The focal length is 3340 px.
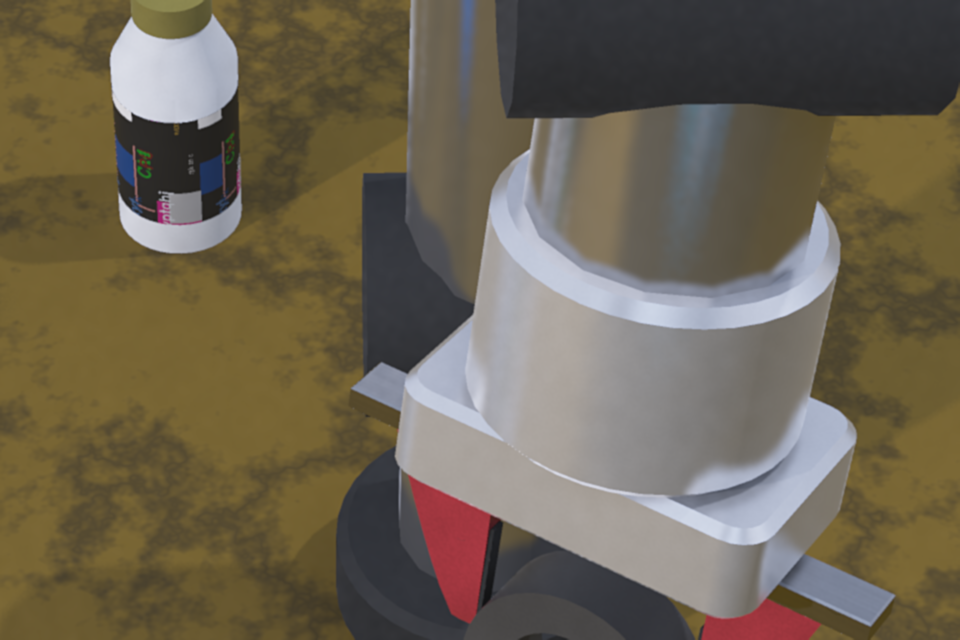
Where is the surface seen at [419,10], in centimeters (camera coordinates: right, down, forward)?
(-1.8, -9.0, 96.5)

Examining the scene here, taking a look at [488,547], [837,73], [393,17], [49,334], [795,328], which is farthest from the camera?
[393,17]

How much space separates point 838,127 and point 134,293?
29.7cm

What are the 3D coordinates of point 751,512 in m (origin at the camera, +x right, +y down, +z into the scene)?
(0.056, 0.040, 0.688)

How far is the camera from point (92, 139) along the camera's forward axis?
133.8 cm

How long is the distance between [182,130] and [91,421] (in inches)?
4.51

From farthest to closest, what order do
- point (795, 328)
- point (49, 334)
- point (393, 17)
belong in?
1. point (393, 17)
2. point (49, 334)
3. point (795, 328)

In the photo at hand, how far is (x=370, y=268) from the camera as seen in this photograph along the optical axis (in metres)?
1.03

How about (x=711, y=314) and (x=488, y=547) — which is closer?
(x=711, y=314)

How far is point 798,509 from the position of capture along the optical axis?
0.70 metres

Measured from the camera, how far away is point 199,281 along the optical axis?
128.3cm

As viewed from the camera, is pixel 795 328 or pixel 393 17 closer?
pixel 795 328

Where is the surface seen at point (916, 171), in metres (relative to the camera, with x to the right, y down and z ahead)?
(0.175, -0.060, 1.340)

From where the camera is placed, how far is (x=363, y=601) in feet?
3.72

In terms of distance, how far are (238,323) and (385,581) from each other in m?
0.17

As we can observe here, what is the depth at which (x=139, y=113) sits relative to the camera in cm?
124.7

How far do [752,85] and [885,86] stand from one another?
0.083ft

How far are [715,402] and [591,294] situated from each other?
35 millimetres

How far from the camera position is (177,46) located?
4.040 feet

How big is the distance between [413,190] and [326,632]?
0.677ft

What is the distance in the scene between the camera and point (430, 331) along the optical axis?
1034mm

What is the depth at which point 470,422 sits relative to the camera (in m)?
0.70

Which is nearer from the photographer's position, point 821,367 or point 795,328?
point 795,328
